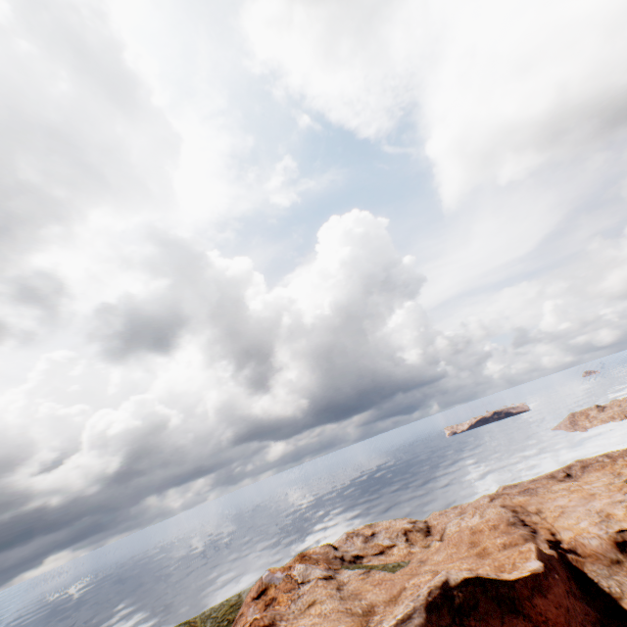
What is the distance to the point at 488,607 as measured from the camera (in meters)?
14.8

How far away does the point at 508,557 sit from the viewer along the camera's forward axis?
2044 centimetres

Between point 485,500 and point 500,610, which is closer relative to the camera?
point 500,610

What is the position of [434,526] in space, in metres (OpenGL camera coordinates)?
(15.14, -26.66, -39.22)

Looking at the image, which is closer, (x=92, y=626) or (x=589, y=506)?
(x=589, y=506)

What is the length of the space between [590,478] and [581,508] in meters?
17.7

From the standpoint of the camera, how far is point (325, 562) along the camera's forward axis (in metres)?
28.2

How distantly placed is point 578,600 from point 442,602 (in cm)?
1277

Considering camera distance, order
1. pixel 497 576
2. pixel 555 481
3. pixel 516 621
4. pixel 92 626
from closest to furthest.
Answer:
1. pixel 516 621
2. pixel 497 576
3. pixel 555 481
4. pixel 92 626

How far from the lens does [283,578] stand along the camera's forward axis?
22953 mm

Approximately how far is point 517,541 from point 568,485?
21543mm

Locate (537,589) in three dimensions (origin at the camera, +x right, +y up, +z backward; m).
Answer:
(11.54, -14.21, -16.16)

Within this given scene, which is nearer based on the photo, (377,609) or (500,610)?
(500,610)

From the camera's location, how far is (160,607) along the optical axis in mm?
76438

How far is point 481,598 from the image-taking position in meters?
14.9

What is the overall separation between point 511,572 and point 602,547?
15404 mm

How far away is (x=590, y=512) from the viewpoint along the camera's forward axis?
31.5 m

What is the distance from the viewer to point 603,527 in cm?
2831

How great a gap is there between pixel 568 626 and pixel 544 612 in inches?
65.4

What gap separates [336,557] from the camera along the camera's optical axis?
29.6 meters

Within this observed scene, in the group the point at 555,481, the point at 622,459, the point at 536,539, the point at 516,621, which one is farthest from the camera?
the point at 622,459

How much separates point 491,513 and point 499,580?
23.2 metres

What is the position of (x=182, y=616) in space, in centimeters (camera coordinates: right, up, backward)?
(-2800, -6492, -6712)
